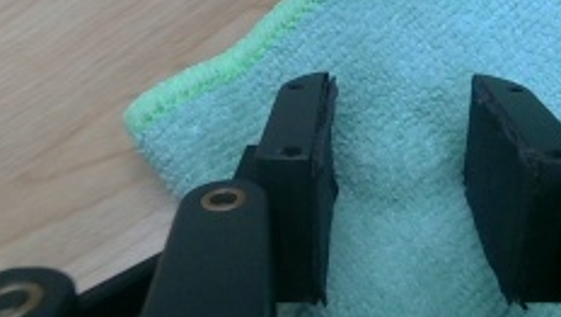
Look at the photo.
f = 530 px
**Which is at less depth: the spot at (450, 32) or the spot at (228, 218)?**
spot at (228, 218)

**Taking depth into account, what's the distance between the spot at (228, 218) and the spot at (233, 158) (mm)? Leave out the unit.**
32

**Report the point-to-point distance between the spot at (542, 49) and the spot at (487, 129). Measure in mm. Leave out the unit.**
33

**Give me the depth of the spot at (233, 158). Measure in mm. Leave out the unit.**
101

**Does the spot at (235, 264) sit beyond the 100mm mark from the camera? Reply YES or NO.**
NO.

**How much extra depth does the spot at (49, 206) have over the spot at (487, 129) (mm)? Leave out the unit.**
33

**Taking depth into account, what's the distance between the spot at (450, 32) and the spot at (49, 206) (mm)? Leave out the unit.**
91

